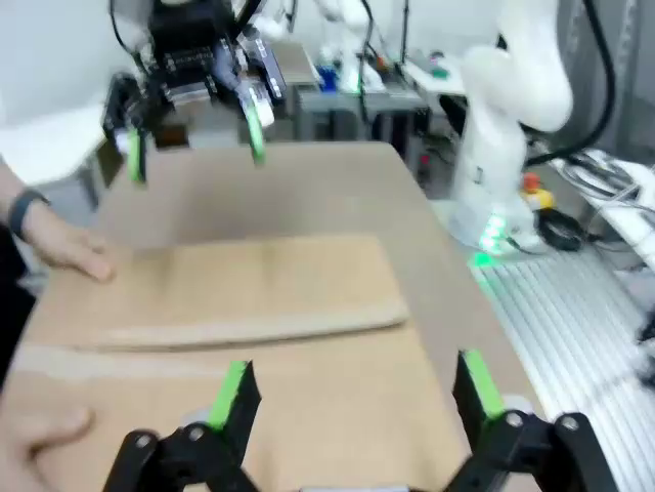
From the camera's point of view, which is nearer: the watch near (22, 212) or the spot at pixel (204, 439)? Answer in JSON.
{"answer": "spot at pixel (204, 439)"}
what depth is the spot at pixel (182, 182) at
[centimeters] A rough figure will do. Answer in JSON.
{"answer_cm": 63}
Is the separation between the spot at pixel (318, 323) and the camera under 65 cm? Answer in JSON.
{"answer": true}
